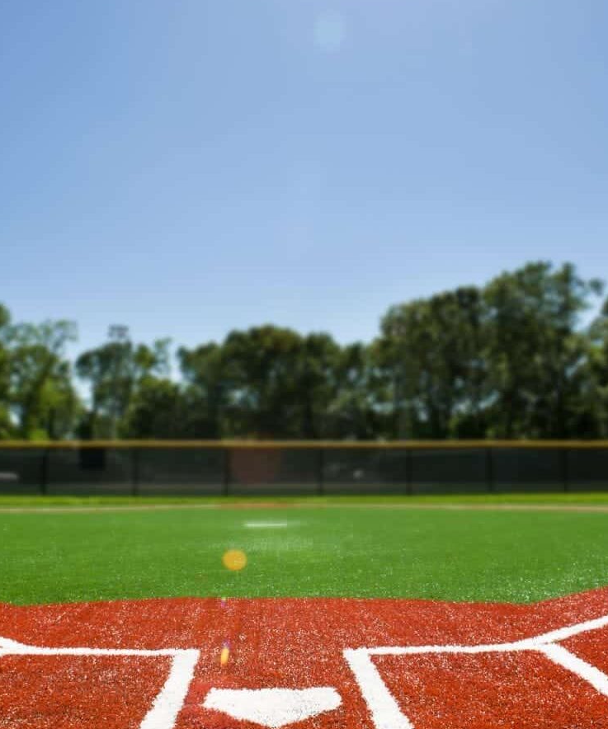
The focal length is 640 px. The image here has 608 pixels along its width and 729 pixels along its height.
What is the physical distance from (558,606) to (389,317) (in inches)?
2120

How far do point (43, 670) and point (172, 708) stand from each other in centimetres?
100

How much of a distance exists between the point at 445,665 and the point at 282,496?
2013 centimetres

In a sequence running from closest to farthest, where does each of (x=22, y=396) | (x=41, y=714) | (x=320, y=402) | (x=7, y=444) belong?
(x=41, y=714), (x=7, y=444), (x=22, y=396), (x=320, y=402)

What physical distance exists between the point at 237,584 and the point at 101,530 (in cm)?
586

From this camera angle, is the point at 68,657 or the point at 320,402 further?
the point at 320,402

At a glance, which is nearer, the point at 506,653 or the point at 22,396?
the point at 506,653

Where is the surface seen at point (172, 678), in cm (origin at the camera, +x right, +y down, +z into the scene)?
(-76, 182, 356)

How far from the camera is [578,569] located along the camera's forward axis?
695 cm

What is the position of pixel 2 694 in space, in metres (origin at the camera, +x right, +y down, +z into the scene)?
(-1.61, 1.76, 3.25)

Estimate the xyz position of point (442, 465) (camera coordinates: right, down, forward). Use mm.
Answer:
(5392, 3971, 25020)

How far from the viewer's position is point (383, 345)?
190 ft

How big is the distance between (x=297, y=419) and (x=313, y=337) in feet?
29.4

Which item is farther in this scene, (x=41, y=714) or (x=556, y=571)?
(x=556, y=571)

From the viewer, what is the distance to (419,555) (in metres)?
7.94

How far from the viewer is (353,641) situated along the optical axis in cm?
423

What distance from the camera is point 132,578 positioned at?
629 centimetres

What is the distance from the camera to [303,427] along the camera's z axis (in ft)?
207

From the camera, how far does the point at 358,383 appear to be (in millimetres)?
64614

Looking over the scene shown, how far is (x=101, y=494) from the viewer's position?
75.1 feet

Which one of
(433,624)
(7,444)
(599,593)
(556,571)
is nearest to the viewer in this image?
(433,624)

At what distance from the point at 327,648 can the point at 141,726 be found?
58.9 inches

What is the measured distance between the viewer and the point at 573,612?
5.02 meters
